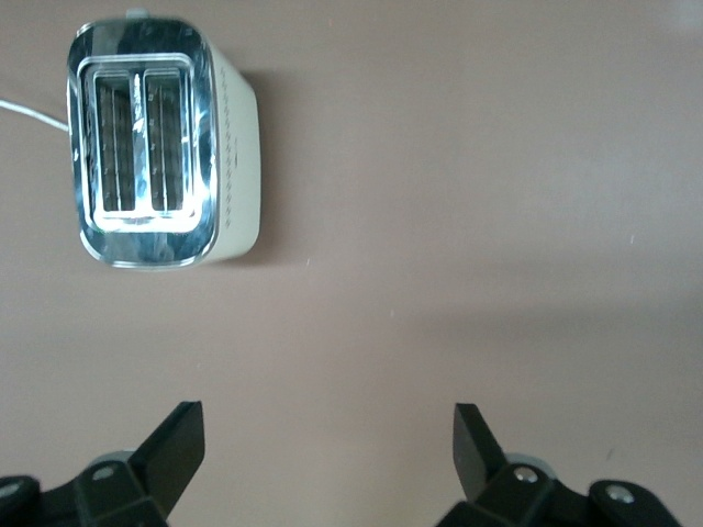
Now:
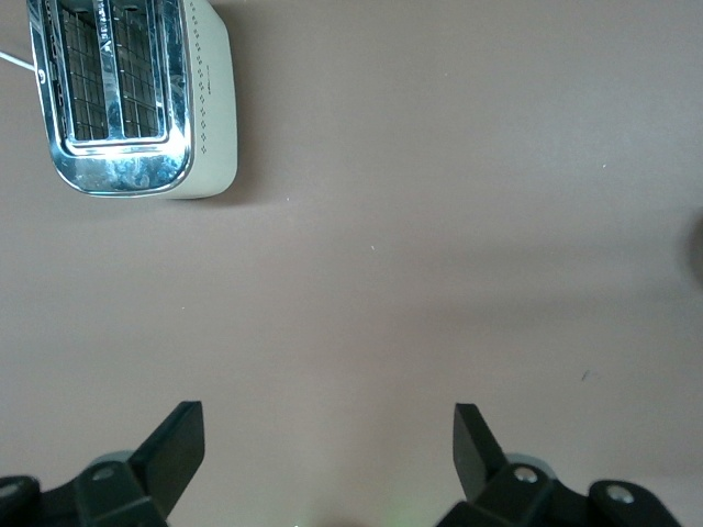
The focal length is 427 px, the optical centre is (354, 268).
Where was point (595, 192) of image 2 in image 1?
[623, 263]
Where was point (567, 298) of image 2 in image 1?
[593, 369]
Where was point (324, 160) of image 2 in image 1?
[346, 224]
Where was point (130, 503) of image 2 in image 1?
on the gripper
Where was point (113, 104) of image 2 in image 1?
[142, 180]
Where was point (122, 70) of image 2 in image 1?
[152, 147]
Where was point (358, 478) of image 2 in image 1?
out of view
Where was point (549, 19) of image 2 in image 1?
[576, 91]
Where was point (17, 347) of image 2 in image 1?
[33, 398]
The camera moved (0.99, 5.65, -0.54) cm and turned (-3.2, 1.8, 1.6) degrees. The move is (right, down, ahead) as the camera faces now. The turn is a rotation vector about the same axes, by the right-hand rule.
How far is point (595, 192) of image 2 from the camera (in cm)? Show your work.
Match in image 1: (623, 263)
Lens distortion: small
Without the rotation = (623, 263) rotated by (3.2, -1.8, -1.6) degrees = (605, 232)
Parallax in y = 232 - 192 = 40 px
Pixels from centre = 232 - 268 = -36 px
Depth = (focal length · move down - pixels from centre · move ahead) / parallax = (427 · 5.65 - (-36) · (-0.54)) / 40 = (2412.55 - 19.44) / 40 = 2393.11 / 40 = 59.8 cm
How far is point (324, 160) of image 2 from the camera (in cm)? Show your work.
Match in image 1: (346, 224)
Lens distortion: small
Without the rotation = (346, 224) rotated by (3.2, -1.8, -1.6) degrees = (331, 200)
Parallax in y = 200 - 160 = 40 px
Pixels from centre = 200 - 268 = -68 px
Depth = (focal length · move down - pixels from centre · move ahead) / parallax = (427 · 5.65 - (-68) · (-0.54)) / 40 = (2412.55 - 36.72) / 40 = 2375.83 / 40 = 59.4 cm
